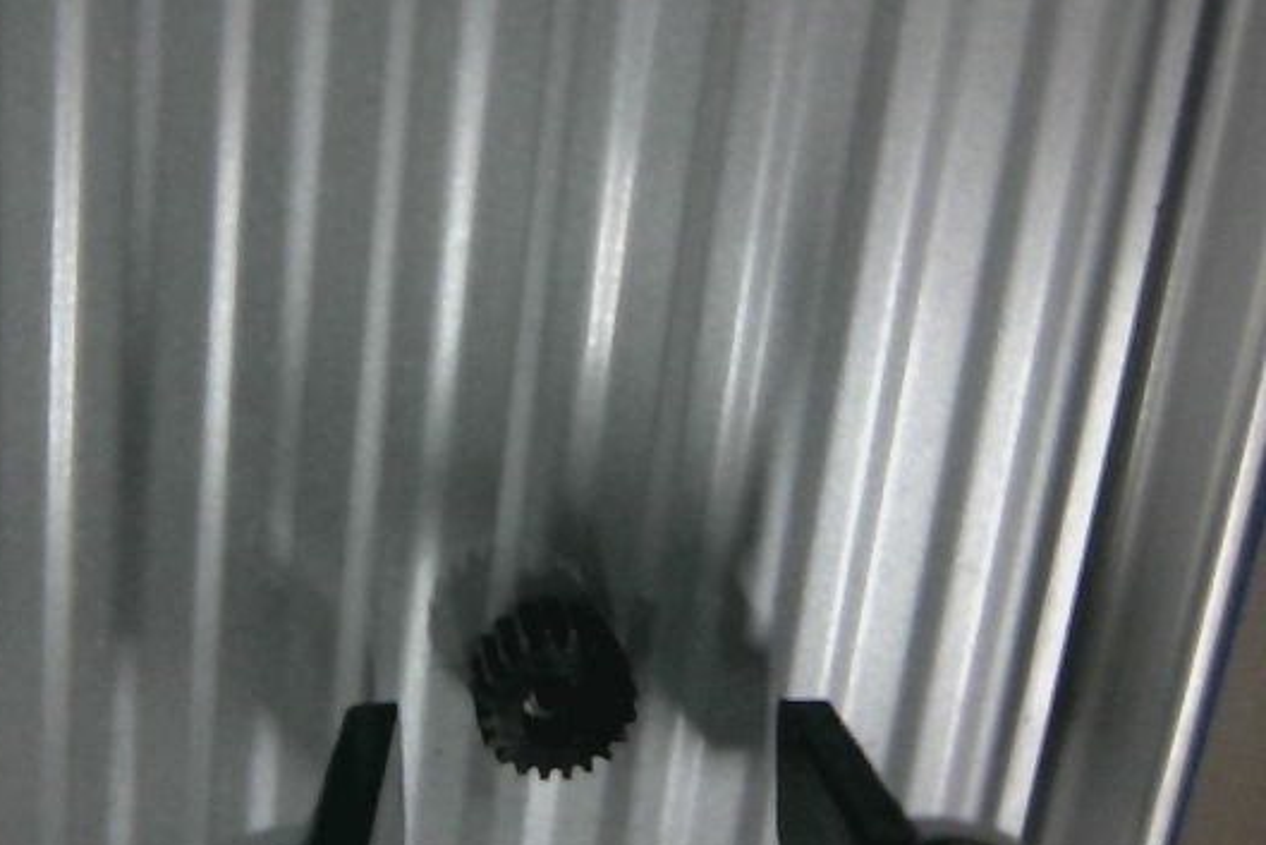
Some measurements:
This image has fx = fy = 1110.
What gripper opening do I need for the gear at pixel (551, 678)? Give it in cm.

approx. 2.1 centimetres

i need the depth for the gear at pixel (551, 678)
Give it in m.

approx. 0.145 metres

